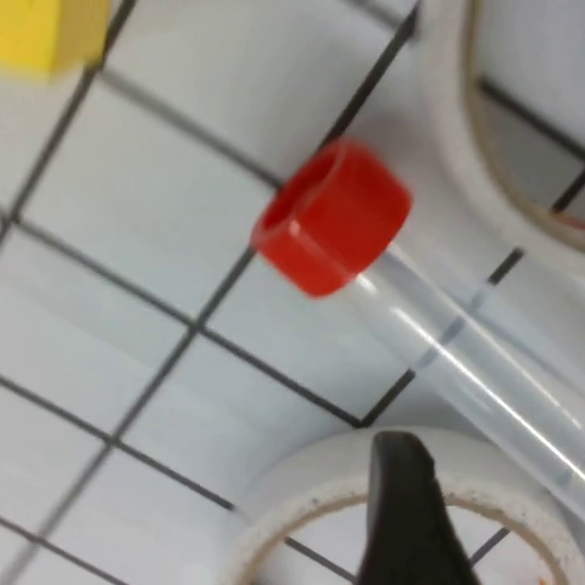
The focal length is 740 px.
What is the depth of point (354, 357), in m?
0.168
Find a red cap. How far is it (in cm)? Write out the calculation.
Position in the image: (338, 213)
Endpoints: (283, 272), (383, 166)
Size in pixels = √((383 - 283)² + (272 - 166)²) = 146 px
True size ≈ 2.8 cm
Depth = focal length × true size / size in pixels = 740 × 2.8 / 146 = 14.2 cm
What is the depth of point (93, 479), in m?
0.184
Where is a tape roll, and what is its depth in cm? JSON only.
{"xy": [322, 480], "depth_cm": 16.2}
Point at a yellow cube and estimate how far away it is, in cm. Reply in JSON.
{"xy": [34, 37], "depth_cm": 11.9}
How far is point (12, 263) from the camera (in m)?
0.162
